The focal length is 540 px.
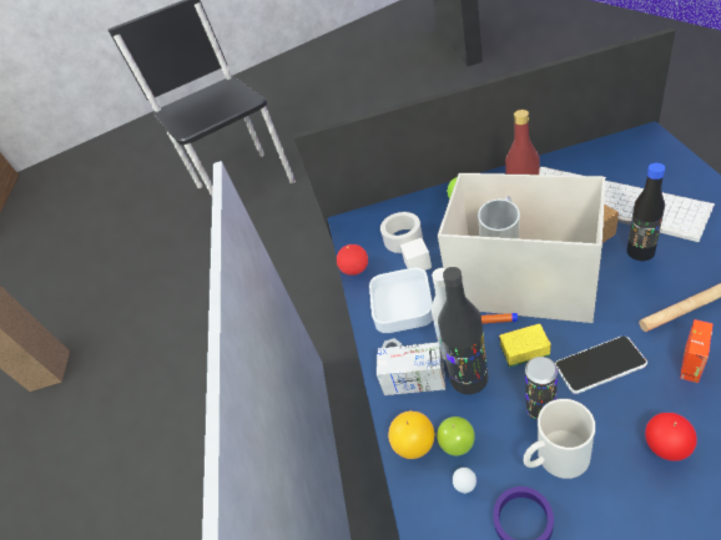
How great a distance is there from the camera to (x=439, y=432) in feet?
3.04

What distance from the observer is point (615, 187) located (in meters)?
1.30

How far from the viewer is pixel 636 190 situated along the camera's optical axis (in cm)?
127.4

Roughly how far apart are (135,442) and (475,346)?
1467 millimetres

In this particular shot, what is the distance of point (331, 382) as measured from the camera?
6.220 ft

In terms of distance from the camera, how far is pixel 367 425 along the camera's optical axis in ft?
5.71

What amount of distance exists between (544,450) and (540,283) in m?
0.33

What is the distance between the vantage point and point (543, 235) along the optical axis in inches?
46.81

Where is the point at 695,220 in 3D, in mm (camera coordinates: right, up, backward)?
(766, 114, -1162)

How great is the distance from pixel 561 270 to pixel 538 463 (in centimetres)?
35.2

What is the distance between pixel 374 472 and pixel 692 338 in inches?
40.74

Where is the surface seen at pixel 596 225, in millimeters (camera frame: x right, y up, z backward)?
(511, 97, -1118)

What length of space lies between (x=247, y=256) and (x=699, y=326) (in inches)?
38.53

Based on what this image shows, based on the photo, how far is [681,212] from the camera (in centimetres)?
118.7

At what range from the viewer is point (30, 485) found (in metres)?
1.91

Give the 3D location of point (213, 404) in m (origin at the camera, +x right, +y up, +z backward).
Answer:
(-0.222, -0.206, -0.847)

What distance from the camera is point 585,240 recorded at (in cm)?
115.8

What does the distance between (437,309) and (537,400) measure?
23.7 cm
